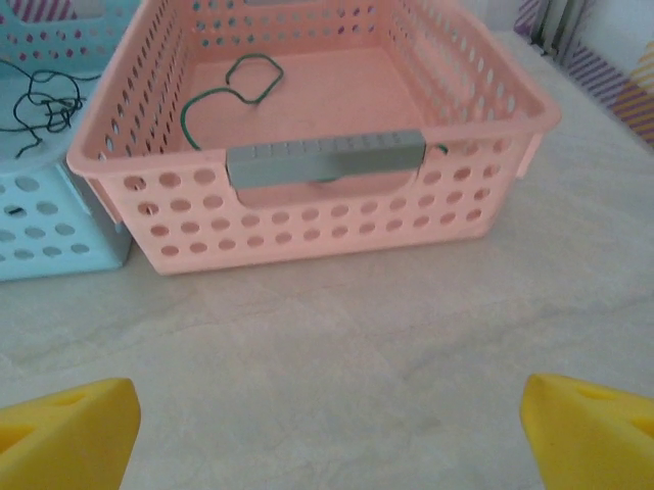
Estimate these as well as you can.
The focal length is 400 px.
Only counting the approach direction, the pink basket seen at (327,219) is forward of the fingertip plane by 117 mm.
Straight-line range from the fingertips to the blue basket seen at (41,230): 182 mm.
